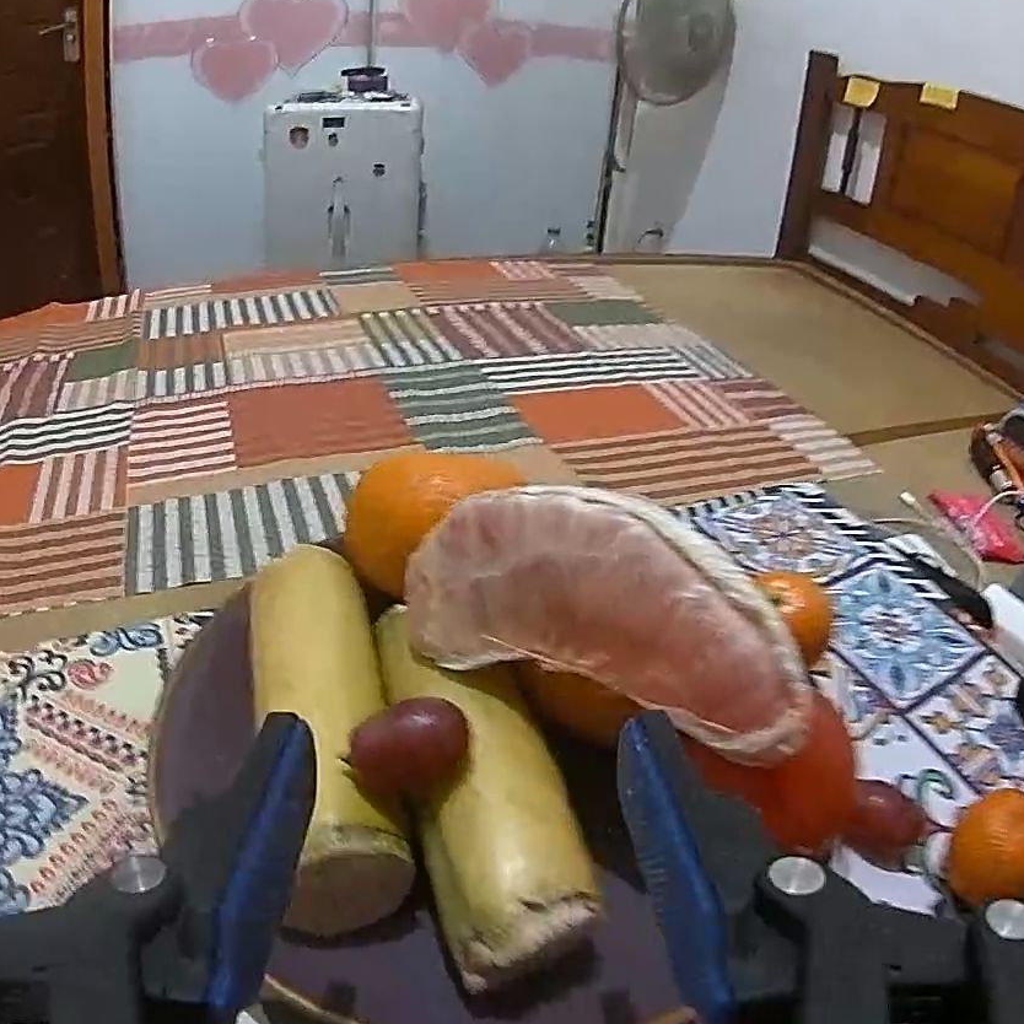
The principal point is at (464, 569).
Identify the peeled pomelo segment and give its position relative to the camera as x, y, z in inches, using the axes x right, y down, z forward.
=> [1.1, 0.4, 6.5]
